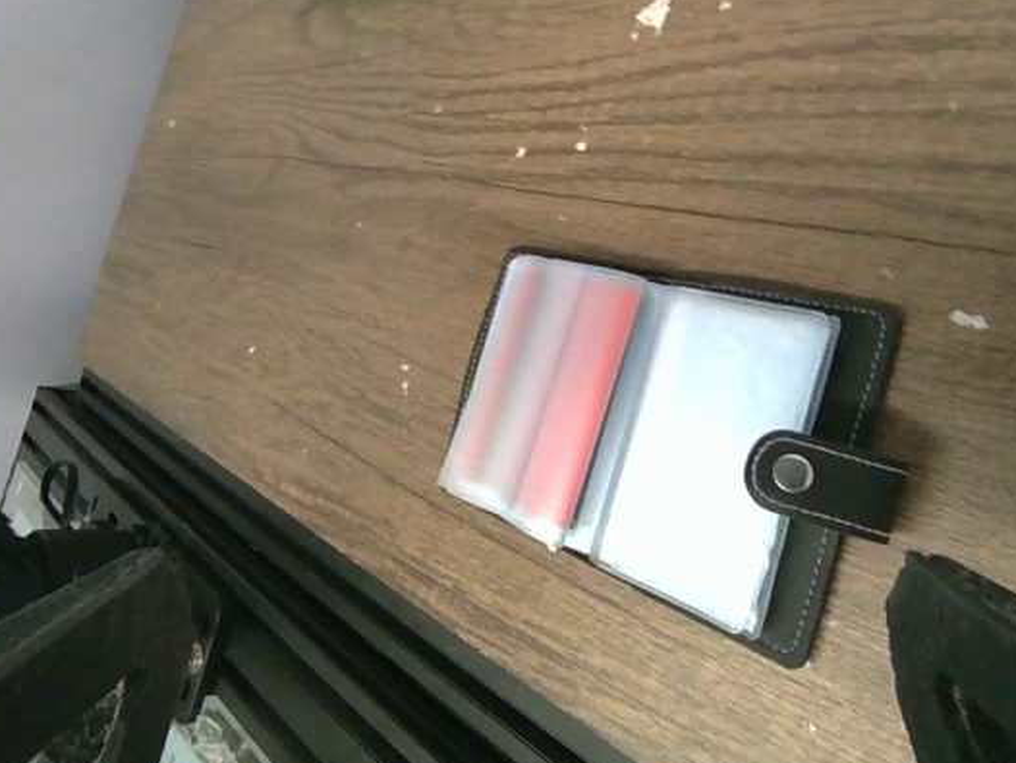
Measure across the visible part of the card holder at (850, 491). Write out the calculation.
True span ~ 10.2 cm
Opposite edges: (635, 583), (732, 279)
Span in pixels = sqrt((732 - 635)**2 + (583 - 279)**2) = 319 px
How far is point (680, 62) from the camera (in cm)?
28.2
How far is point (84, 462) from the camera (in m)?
0.55
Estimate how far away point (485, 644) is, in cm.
28.3
